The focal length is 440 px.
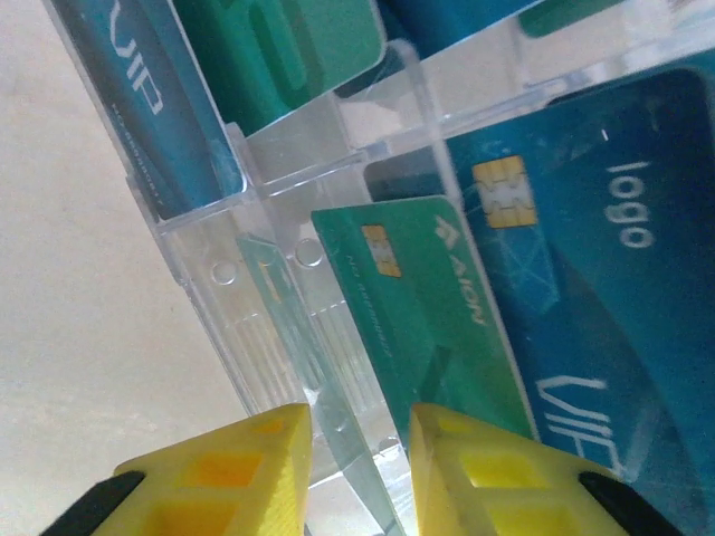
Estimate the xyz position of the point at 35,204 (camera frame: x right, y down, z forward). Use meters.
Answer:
(-0.086, -0.017, 0.116)

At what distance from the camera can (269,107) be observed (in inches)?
3.08

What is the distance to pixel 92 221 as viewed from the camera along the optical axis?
12.0cm

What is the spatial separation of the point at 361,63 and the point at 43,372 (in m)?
0.125

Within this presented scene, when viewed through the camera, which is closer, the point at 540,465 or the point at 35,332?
the point at 540,465

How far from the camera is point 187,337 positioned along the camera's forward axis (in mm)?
131

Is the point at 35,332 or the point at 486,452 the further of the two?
the point at 35,332

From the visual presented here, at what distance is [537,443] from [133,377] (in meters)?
0.113

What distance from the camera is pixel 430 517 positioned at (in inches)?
2.94

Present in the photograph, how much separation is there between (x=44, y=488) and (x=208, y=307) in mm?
74

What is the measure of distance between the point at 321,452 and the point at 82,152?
11.6 centimetres

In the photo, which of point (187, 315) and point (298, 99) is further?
point (187, 315)

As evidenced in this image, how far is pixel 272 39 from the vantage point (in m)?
0.072

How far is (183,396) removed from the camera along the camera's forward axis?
0.135m

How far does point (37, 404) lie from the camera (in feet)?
0.413

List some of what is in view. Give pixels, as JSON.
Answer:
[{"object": "teal-green card", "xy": [435, 324]}, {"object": "clear acrylic rack", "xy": [279, 201]}]

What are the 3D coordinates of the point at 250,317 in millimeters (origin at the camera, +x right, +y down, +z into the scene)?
(-32, 15, 133)

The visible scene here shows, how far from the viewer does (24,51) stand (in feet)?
0.358
